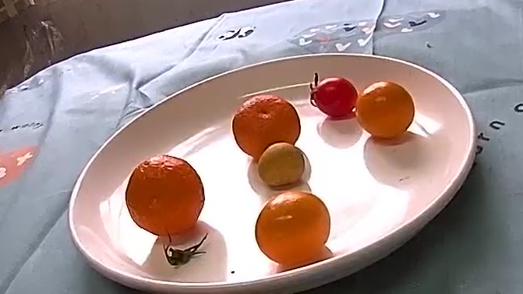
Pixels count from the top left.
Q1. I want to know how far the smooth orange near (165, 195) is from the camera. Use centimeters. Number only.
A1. 25.8

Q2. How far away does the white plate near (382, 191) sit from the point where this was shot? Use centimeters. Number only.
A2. 26.5

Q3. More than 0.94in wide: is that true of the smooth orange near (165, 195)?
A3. Yes.

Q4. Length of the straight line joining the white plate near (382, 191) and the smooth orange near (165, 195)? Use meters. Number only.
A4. 0.121

